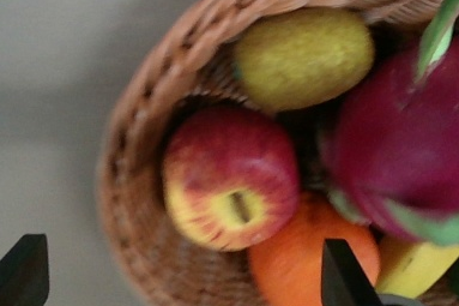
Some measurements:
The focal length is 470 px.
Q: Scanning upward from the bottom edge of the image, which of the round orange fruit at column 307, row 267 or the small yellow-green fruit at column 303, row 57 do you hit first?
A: the round orange fruit
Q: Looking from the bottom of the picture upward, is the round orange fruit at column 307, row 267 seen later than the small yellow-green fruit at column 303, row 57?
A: no
